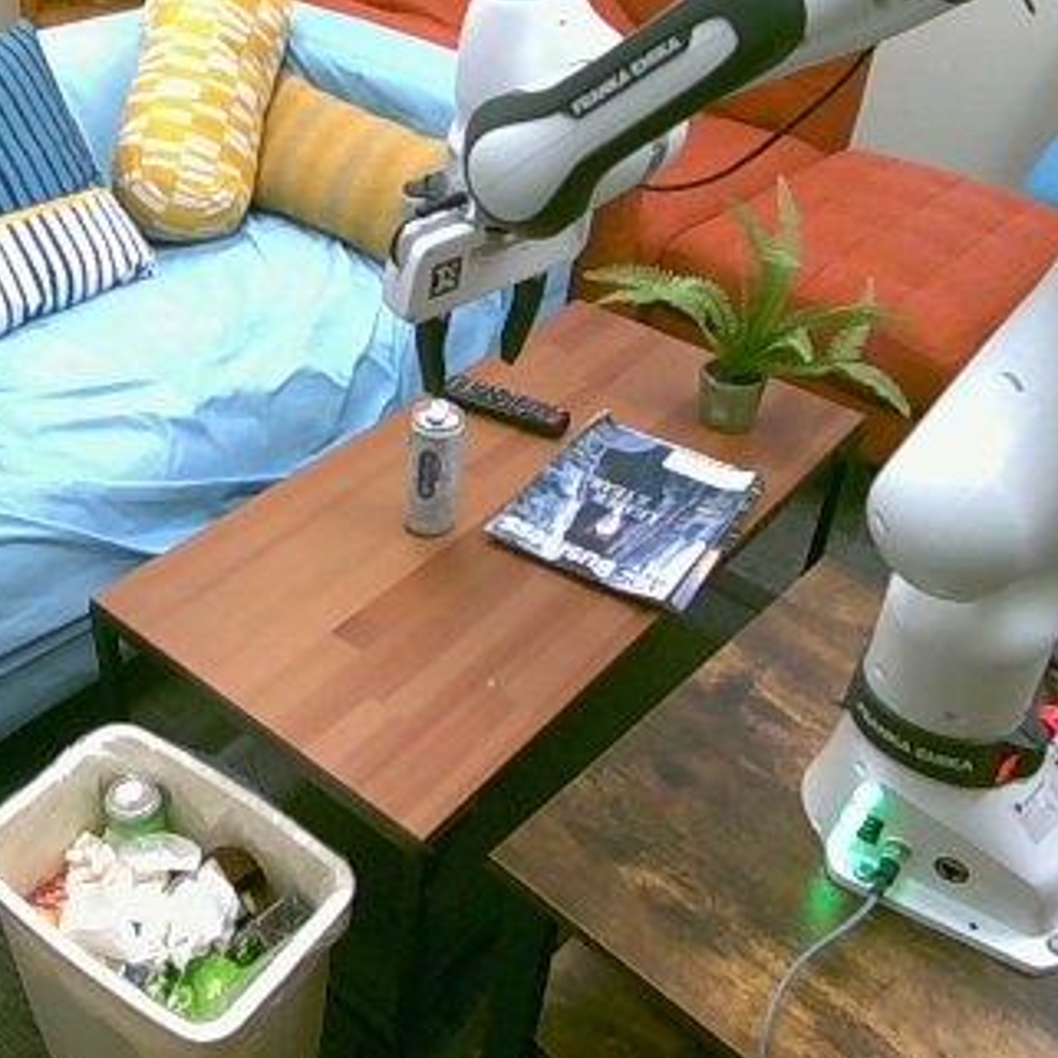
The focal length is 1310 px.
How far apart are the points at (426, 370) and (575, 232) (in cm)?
16.9
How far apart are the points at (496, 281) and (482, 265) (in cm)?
2.7
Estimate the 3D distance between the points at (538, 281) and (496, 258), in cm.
7.9
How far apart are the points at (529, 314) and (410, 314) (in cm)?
15.5
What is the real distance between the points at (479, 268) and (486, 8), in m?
0.208
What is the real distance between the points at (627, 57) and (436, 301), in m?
0.297
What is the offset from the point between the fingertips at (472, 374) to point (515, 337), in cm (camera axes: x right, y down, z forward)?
3.7, -3.2, -0.2
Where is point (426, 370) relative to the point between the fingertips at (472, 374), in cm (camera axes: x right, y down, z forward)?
-4.3, -0.1, -3.6
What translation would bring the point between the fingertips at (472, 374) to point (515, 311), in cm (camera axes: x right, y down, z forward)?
3.6, -5.3, -1.6
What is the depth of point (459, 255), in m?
1.025
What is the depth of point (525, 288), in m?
1.113
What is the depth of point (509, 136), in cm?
84.3
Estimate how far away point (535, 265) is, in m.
1.089
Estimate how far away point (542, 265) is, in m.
1.094
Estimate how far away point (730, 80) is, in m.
0.751
